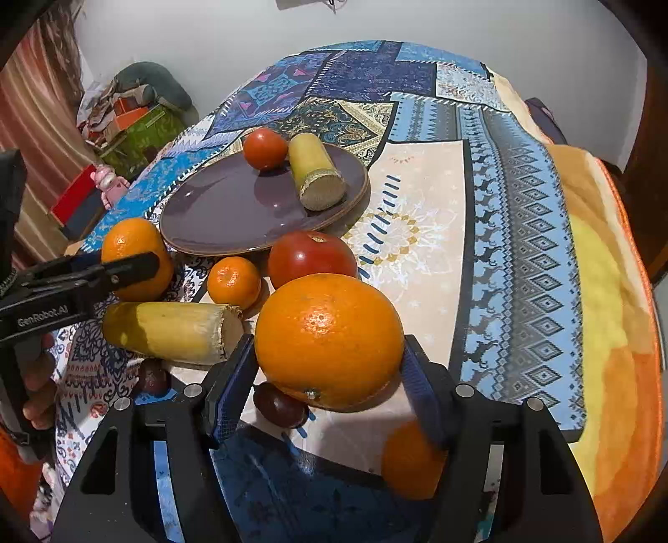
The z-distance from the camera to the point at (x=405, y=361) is 9.9 cm.
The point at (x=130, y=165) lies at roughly 108.9 cm from the camera.
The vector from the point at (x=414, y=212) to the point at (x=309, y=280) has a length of 11.4 cm.
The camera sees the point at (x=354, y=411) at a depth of 11.2 cm.
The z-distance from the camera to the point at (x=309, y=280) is 10.1 cm.
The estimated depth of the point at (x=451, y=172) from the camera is 18.2 cm.
